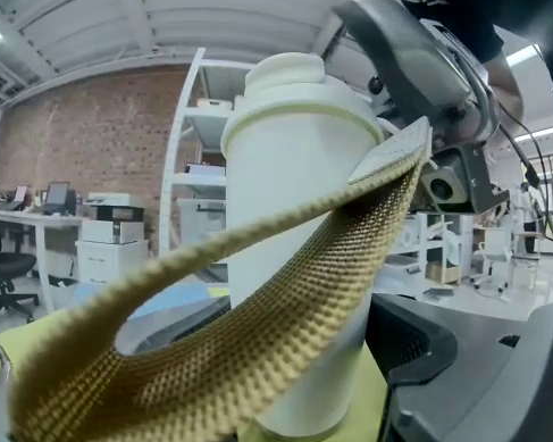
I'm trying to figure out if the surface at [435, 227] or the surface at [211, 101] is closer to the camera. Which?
The surface at [211, 101], it seems.

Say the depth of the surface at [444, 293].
Looks like 116.5 cm.

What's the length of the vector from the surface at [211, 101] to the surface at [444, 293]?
Somewhere around 261.1 cm.

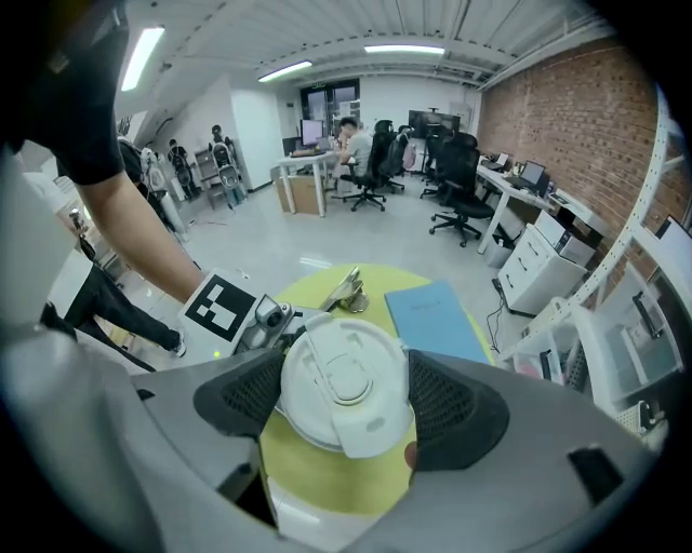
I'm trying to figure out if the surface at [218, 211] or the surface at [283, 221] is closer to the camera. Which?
The surface at [283, 221], it seems.

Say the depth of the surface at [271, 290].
Looks like 132.2 cm.

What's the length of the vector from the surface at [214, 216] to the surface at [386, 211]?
Somewhere around 327.9 cm.

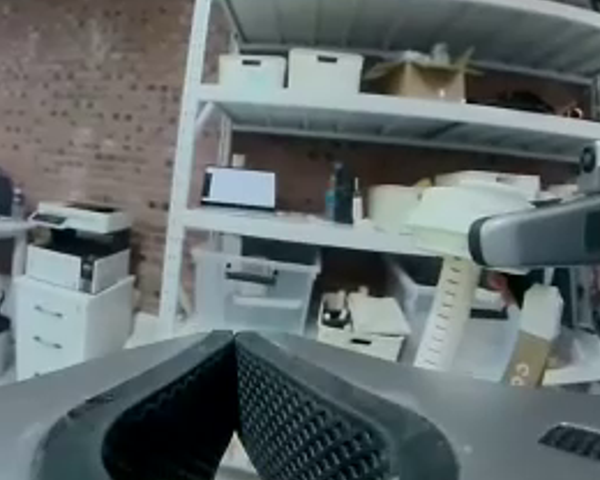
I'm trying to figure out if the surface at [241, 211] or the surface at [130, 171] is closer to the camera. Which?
The surface at [241, 211], it seems.

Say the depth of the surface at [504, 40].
Looks like 131.2 cm.

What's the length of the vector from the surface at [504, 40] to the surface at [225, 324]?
Somewhere around 163.4 cm.

